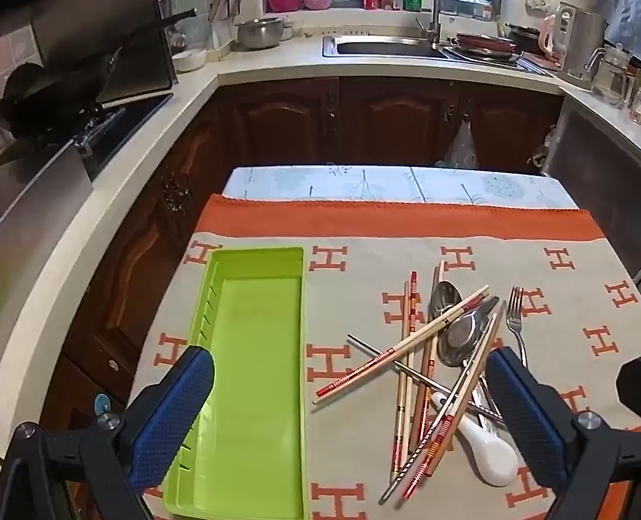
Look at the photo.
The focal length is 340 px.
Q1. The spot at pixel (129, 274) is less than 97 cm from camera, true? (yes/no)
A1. yes

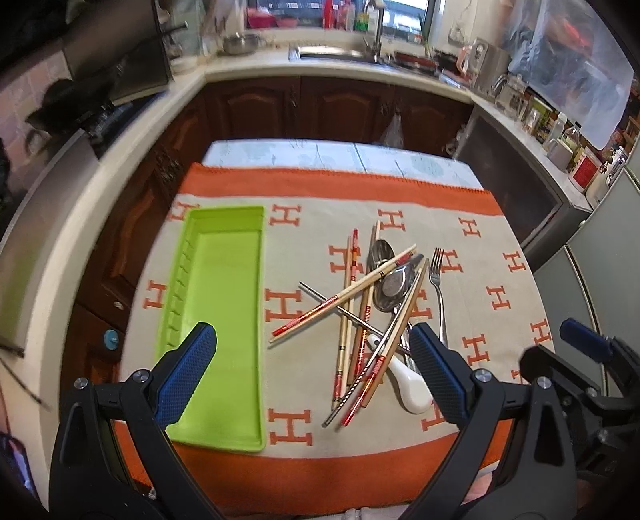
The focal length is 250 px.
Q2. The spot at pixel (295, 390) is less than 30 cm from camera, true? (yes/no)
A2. yes

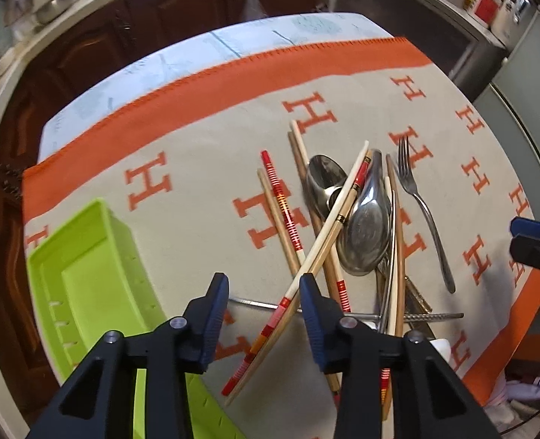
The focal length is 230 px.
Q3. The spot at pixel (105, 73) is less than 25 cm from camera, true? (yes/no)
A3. no

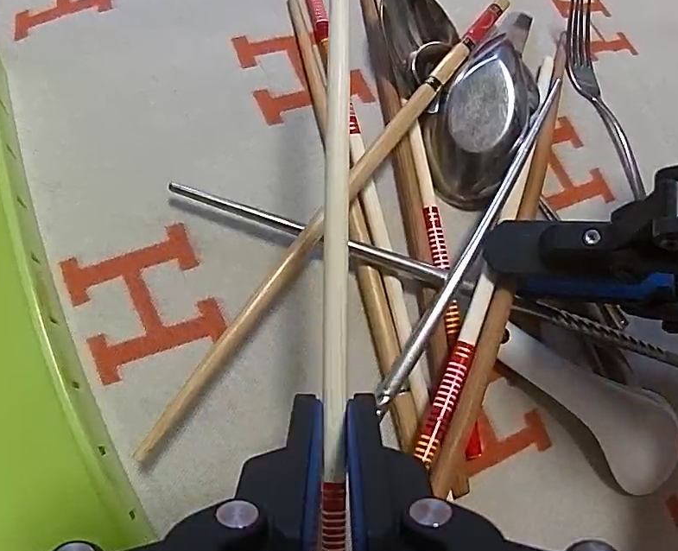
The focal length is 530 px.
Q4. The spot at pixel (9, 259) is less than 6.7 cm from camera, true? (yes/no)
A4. no

